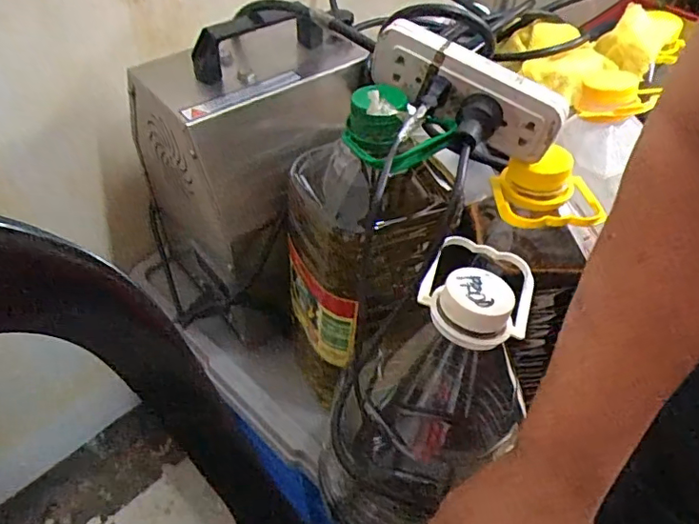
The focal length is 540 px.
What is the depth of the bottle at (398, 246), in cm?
48.7
